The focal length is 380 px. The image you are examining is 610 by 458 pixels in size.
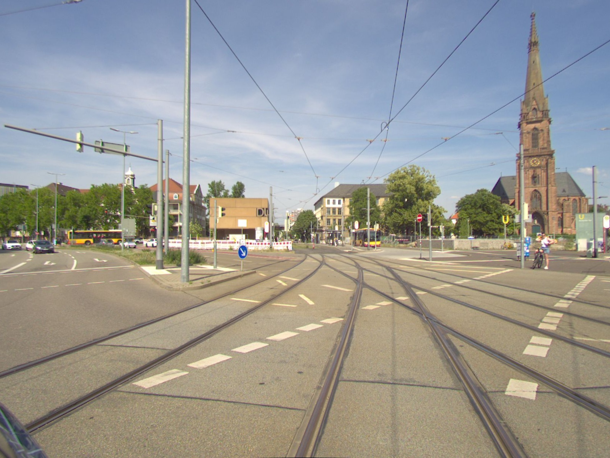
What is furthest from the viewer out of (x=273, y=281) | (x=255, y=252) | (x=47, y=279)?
(x=255, y=252)

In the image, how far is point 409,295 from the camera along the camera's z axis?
11187mm

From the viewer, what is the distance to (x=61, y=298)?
36.9ft

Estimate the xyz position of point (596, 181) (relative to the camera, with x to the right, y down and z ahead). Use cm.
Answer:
(2371, -376, 3091)

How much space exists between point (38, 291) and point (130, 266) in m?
10.6

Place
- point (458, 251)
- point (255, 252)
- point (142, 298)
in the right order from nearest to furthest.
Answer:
point (142, 298) < point (255, 252) < point (458, 251)

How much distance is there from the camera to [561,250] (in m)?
52.1

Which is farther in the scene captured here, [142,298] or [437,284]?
[437,284]

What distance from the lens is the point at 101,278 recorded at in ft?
56.4

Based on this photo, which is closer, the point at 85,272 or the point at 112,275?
the point at 112,275

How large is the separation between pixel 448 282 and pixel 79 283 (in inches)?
569

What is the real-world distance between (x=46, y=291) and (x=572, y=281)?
1935cm

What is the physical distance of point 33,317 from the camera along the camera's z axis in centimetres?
838

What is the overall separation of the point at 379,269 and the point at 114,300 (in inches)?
573

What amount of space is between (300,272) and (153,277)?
6911mm

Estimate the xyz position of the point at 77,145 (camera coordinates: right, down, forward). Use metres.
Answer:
(-10.04, -3.58, 16.83)

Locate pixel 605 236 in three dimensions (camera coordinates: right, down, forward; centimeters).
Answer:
(3249, 78, 4106)

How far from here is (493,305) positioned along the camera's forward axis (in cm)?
904

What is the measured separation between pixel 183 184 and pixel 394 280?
9026 mm

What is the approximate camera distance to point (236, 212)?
5984 cm

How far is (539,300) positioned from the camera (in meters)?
10.00

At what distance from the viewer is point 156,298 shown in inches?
422

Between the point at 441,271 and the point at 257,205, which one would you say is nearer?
the point at 441,271
